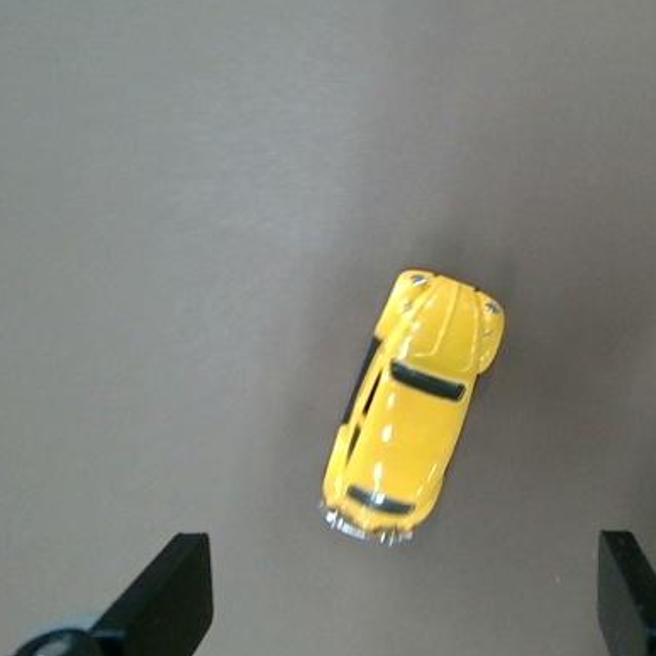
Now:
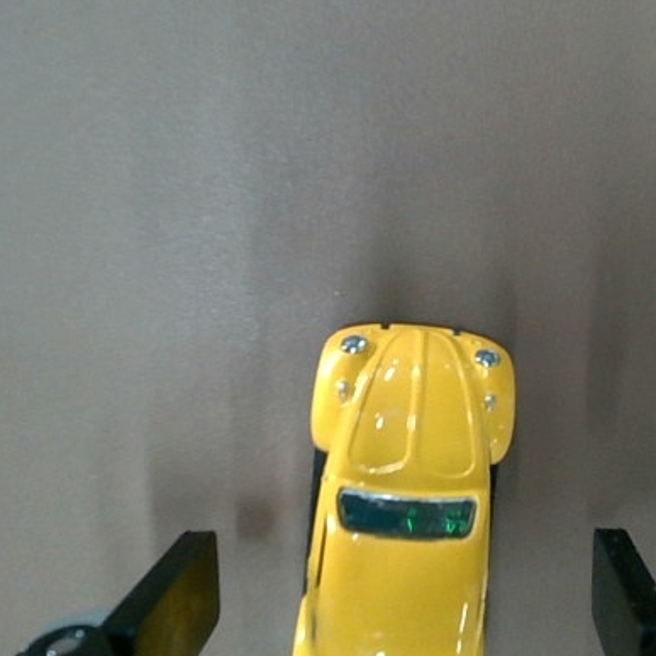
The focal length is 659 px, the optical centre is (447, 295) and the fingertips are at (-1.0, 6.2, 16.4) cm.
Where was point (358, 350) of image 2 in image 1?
[419, 284]
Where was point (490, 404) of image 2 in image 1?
[487, 335]
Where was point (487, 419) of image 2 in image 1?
[483, 343]
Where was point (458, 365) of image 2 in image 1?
[475, 308]
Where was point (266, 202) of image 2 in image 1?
[379, 167]
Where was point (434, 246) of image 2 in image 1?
[477, 233]
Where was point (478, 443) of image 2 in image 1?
[474, 355]
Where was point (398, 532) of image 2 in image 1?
[420, 388]
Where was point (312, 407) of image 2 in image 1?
[383, 311]
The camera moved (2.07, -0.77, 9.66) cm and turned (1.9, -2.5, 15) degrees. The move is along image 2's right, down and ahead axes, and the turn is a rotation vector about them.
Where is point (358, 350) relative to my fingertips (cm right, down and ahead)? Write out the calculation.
Match in image 1: (419, 284)
Lens distortion: small
Without the rotation = (419, 284) rotated by (-1.9, 2.5, -15) degrees = (448, 309)
Shift in x = 448 - 358 = 90 px
Pixels from centre = 448 - 447 = 1 px
Depth = (focal length * move right - pixels from centre * move ahead) / shift = (659 * 2.07 - 1 * 9.66) / 90 = (1364.13 - 9.66) / 90 = 1354.47 / 90 = 15.0 cm
Right of the camera = (x - centre x) * depth / focal length = (358 - 447) * 15.0 / 659 = -2.0 cm
Down from the camera = (y - centre y) * depth / focal length = (350 - 295) * 15.0 / 659 = 1.3 cm
Offset = (right, down, depth) - fingertips = (-2.0, 1.3, 15.0) - (-1.0, 6.2, 16.4) = (-1.0, -4.9, -1.4) cm
Between the fingers? no
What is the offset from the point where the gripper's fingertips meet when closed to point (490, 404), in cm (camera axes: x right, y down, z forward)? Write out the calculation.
Match in image 1: (487, 335)
Lens distortion: small
Without the rotation = (487, 335) rotated by (-1.9, 2.5, -15) degrees = (528, 341)
Shift in y = 341 - 404 = -63 px
Pixels from centre = 341 - 295 = 46 px
Depth = (focal length * move down - pixels from centre * move ahead) / shift = (659 * (-0.77) - 46 * 9.66) / (-63) = (-507.43 - 444.36) / (-63) = -951.79 / (-63) = 15.1 cm
Right of the camera = (x - centre x) * depth / focal length = (490 - 447) * 15.1 / 659 = 1.0 cm
Down from the camera = (y - centre y) * depth / focal length = (404 - 295) * 15.1 / 659 = 2.5 cm
Offset = (right, down, depth) - fingertips = (1.0, 2.5, 15.1) - (-1.0, 6.2, 16.4) = (2.0, -3.7, -1.3) cm
Between the fingers? no
